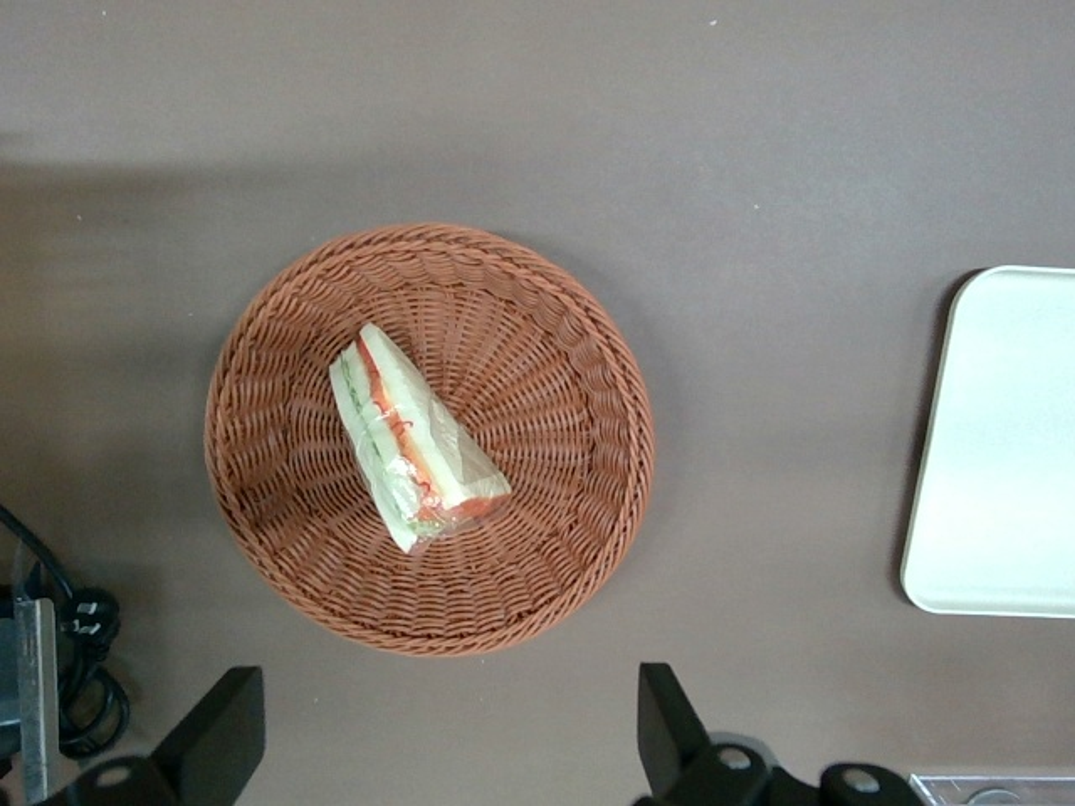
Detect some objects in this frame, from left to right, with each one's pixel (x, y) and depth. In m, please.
- wrapped sandwich: [427, 479], 0.363 m
- brown wicker basket: [526, 358], 0.451 m
- white tray: [991, 531], 0.497 m

